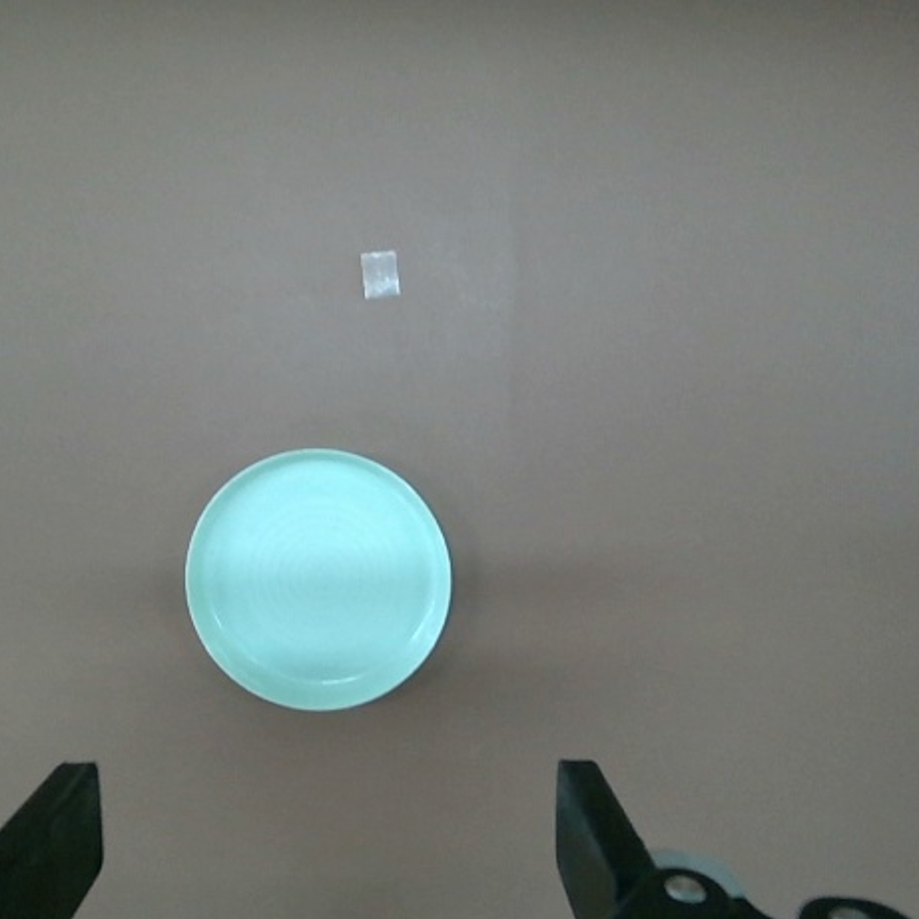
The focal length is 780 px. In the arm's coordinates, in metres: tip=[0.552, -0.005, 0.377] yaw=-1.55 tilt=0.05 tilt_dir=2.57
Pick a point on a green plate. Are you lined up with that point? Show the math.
Green plate: at (317, 557)
Spot straight below the gripper: (379, 505)
Gap right in the image: about -0.045 m
Gap up in the image: about -0.036 m
Image right, in the arm's axes = (cos(yaw), sin(yaw)) = (cos(-1.55), sin(-1.55)) = (0.021, -1.000)
Image up, in the arm's axes = (-sin(yaw), cos(yaw)) = (1.000, 0.021)
Move = gap right * image right + gap up * image up = -0.045 * (0.021, -1.000) + (-0.036) * (1.000, 0.021) = (-0.037, 0.044) m
New position = tip + move = (0.552, -0.005) + (-0.037, 0.044) = (0.515, 0.039) m
Distance to move = sqrt((-0.037)^2 + 0.044^2) = 0.057 m
Lined up (within 0.02 m)? 0.057 >= 0.02, so no
